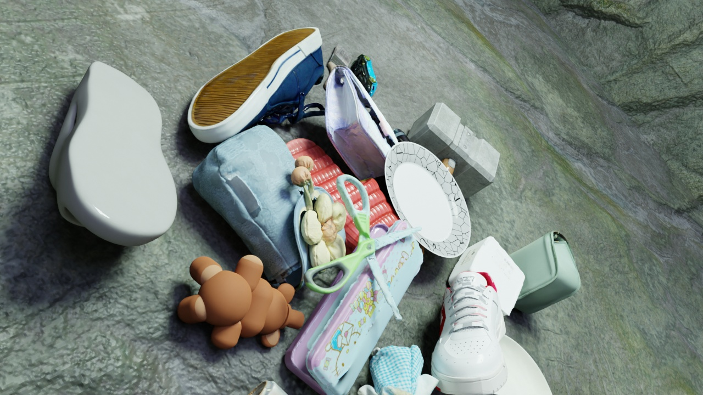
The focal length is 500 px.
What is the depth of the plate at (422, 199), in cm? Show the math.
Opposite edges: (392, 146), (463, 252)
Real size parallel to the image plane ~ 19.1 cm
Size in the image = sqrt((463 - 392)**2 + (252 - 146)**2) = 128 px
Depth = focal length * real size / size in the image = 500 * 19.1 / 128 = 74.6 cm
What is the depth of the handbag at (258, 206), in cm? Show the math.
Opposite edges: (212, 149), (309, 268)
Real size parallel to the image plane ~ 17.7 cm
Size in the image = sqrt((309 - 212)**2 + (268 - 149)**2) = 154 px
Depth = focal length * real size / size in the image = 500 * 17.7 / 154 = 57.5 cm
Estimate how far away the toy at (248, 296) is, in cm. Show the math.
Opposite edges: (177, 314), (304, 315)
Real size parallel to the image plane ~ 13.0 cm
Size in the image = sqrt((304 - 177)**2 + (315 - 314)**2) = 127 px
Depth = focal length * real size / size in the image = 500 * 13.0 / 127 = 51.2 cm
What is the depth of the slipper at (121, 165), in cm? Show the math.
Opposite edges: (111, 66), (111, 242)
Real size parallel to the image plane ~ 17.6 cm
Size in the image = 242 - 66 = 176 px
Depth = focal length * real size / size in the image = 500 * 17.6 / 176 = 50.0 cm
